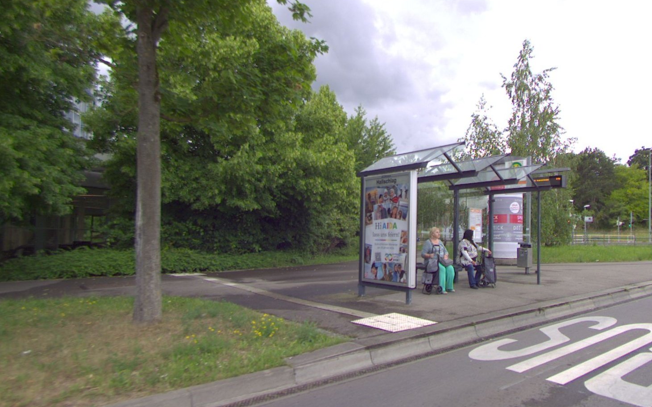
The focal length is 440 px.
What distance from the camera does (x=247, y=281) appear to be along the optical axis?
37.6 feet

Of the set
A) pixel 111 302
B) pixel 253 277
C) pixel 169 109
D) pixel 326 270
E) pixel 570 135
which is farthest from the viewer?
pixel 570 135

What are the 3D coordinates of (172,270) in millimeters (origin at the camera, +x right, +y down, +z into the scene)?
(-4819, 2053, 14270)

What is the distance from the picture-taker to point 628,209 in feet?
245

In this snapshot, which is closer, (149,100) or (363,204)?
(149,100)

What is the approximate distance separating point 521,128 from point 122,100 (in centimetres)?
1713

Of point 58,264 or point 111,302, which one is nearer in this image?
point 111,302

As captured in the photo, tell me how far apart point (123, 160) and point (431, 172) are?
1196cm

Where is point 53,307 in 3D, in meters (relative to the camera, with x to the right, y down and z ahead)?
(-4.34, 1.61, 7.36)

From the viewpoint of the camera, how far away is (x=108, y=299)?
8253 millimetres

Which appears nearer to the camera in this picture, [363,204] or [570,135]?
[363,204]

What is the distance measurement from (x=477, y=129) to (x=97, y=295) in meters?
18.0

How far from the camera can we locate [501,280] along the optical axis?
10.7 metres

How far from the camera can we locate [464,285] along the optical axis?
972 centimetres

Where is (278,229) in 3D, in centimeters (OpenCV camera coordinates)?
(-198, 107, 1895)

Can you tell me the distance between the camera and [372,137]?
30289 millimetres

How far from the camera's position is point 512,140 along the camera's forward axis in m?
19.3

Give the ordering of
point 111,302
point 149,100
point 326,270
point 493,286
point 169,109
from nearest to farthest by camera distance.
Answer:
point 149,100
point 169,109
point 111,302
point 493,286
point 326,270

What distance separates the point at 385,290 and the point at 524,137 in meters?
14.2

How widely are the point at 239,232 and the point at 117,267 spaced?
15.1ft

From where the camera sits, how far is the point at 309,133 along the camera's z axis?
19.4 m

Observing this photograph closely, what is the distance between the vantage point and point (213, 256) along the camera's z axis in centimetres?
1531

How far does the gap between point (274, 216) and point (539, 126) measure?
12.6m
